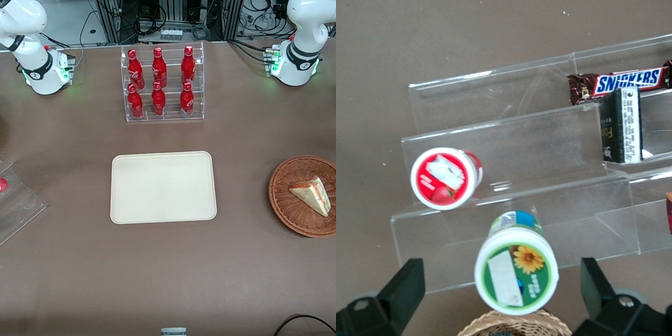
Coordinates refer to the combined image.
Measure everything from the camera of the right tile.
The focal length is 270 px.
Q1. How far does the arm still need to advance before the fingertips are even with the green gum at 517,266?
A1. Roughly 1.5 centimetres ahead of the tips.

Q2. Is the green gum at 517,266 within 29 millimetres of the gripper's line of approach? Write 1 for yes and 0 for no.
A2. 1

